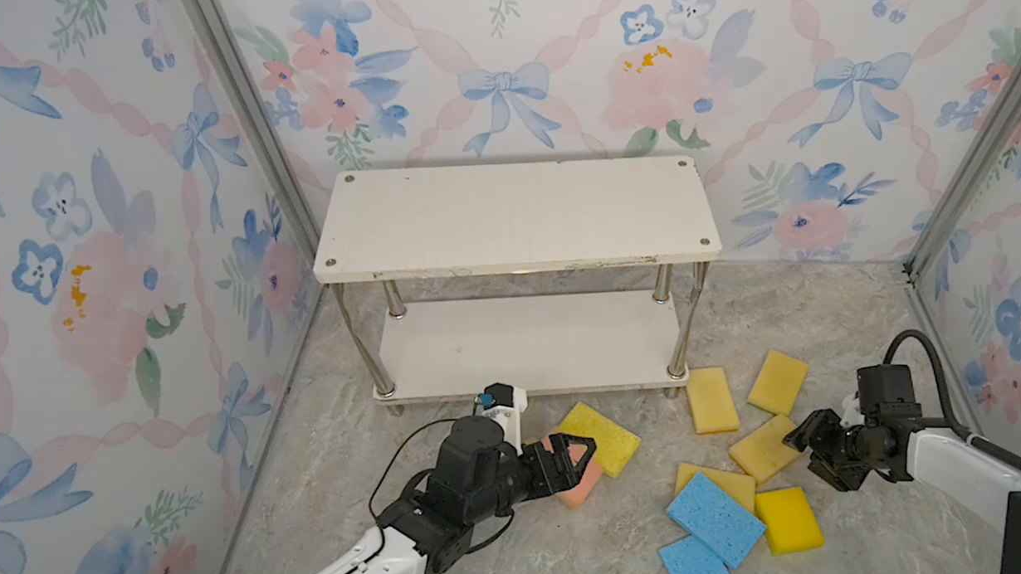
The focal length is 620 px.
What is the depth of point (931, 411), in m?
1.032
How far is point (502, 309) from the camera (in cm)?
106.5
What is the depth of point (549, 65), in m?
0.956
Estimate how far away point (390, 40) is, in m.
0.922
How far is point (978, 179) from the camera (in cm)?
106.8
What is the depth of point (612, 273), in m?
1.224
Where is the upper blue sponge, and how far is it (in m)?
(714, 519), 0.872 m
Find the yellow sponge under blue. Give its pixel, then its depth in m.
(737, 488), 0.926 m
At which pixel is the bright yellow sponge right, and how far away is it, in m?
(791, 523), 0.879 m
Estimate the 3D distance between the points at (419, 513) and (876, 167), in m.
0.955
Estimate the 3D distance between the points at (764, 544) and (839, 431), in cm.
19.7
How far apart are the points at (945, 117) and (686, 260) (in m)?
0.600
